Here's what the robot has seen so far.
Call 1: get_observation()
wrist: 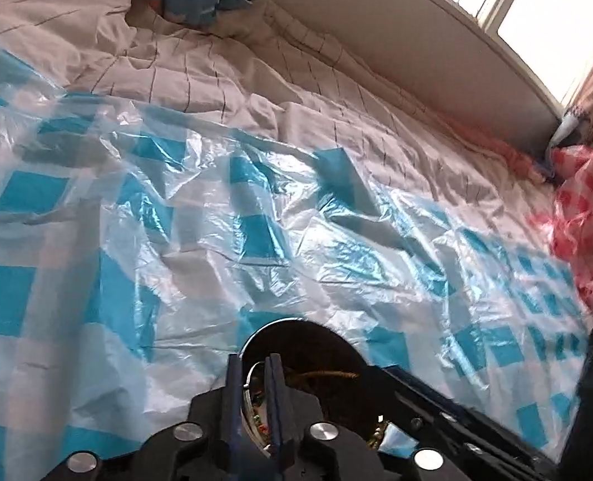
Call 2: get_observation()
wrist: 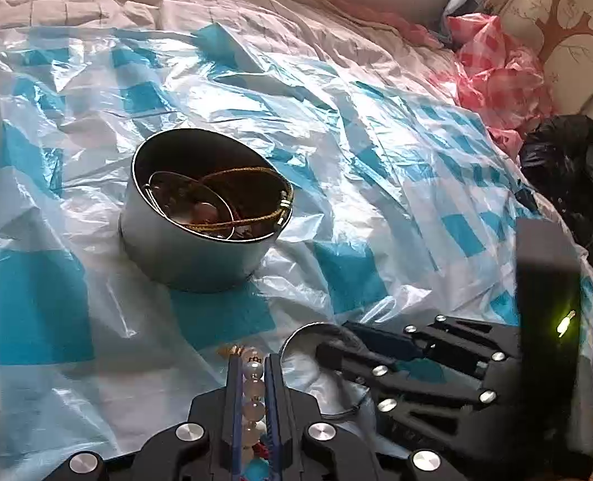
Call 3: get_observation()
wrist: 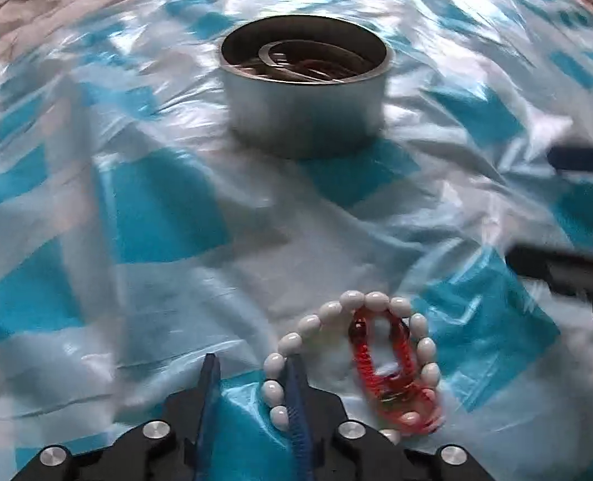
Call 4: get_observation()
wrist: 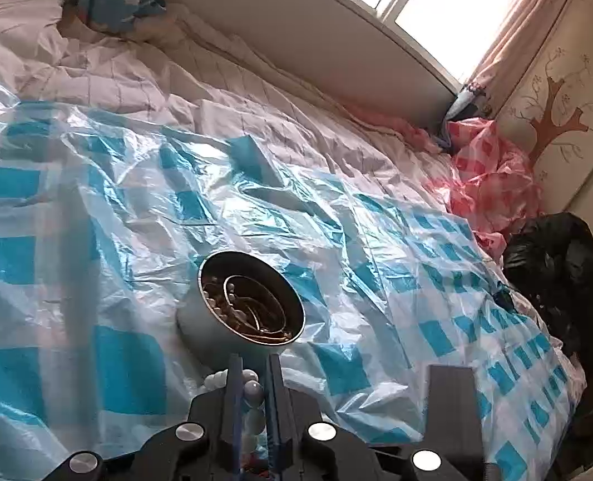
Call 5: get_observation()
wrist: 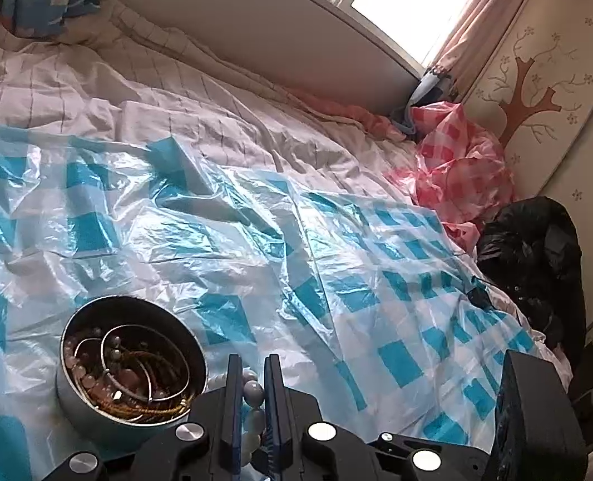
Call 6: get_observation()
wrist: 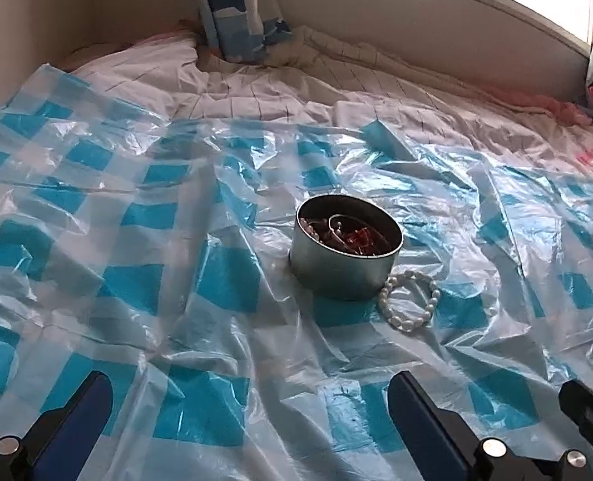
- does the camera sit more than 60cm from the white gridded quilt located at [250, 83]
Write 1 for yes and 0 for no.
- 1
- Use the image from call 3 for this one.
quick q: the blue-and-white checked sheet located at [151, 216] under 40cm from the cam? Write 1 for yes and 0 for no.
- 1
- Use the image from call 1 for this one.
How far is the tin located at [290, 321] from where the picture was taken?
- 19.8cm
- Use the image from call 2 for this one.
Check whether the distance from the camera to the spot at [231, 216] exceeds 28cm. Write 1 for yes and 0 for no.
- 0
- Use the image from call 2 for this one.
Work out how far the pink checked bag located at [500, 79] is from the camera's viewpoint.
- 96.1cm
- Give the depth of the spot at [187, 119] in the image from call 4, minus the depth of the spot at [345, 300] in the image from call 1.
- 26.3cm
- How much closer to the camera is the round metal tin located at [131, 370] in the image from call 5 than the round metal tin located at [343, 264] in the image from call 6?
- 6.7cm
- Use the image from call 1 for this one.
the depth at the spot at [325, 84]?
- 74.3cm
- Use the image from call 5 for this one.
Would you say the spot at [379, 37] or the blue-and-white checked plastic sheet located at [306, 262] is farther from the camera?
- The spot at [379, 37]
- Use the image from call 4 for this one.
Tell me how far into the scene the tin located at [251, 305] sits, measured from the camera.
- 30.0cm
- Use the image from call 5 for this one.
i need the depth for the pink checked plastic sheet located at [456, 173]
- 113.0cm
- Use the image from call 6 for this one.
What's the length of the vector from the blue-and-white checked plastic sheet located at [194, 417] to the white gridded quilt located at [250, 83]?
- 77.8cm
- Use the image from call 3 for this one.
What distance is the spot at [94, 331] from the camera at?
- 12.5cm
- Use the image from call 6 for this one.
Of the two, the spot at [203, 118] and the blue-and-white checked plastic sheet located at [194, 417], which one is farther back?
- The spot at [203, 118]
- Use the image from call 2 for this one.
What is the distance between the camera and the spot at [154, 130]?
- 25.5cm
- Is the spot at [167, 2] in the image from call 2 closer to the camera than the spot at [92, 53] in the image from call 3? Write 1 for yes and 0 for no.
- 0
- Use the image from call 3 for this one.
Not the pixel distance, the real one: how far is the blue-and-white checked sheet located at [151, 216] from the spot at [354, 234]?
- 9.1cm
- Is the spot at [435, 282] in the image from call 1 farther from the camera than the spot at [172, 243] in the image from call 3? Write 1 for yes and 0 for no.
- 1
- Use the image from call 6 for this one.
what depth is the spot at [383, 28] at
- 96.0cm
